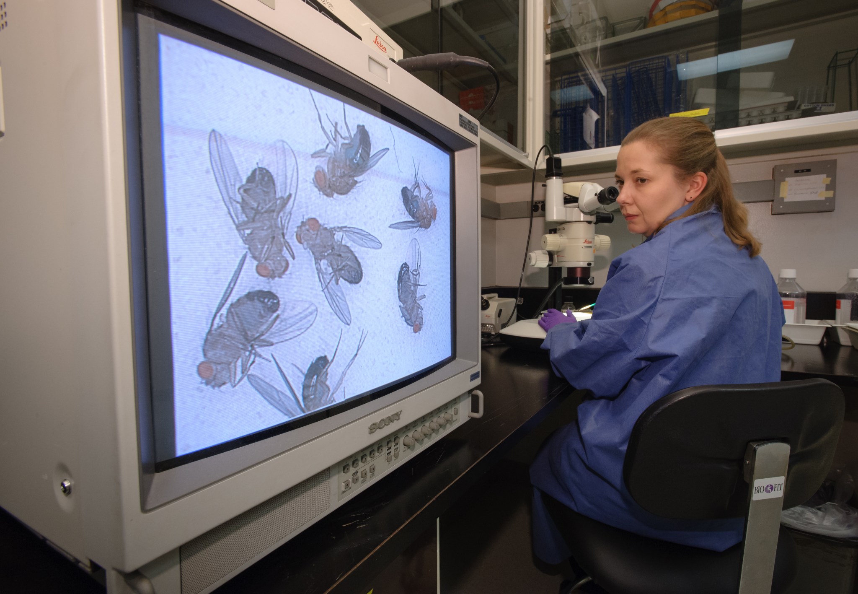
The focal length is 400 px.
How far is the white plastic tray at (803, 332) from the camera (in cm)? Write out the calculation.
Edge pixels: (782, 326), (829, 326)
Actual span ≈ 16.5 cm
Apparent span = 829 - 782 = 47 px
Depth = focal length * actual span / apparent span = 400 * 16.5 / 47 = 140.4 cm
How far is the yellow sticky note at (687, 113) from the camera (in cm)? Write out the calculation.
Edge pixels: (669, 116), (710, 110)
Actual span ≈ 16.3 cm
Apparent span = sqrt((710 - 669)^2 + (116 - 110)^2) = 41 px
Depth = focal length * actual span / apparent span = 400 * 16.3 / 41 = 159.0 cm
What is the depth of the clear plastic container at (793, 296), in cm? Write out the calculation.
Edge pixels: (786, 268), (799, 323)
Actual span ≈ 20.4 cm
Apparent span = sqrt((799 - 786)^2 + (323 - 268)^2) = 57 px
Depth = focal length * actual span / apparent span = 400 * 20.4 / 57 = 143.2 cm
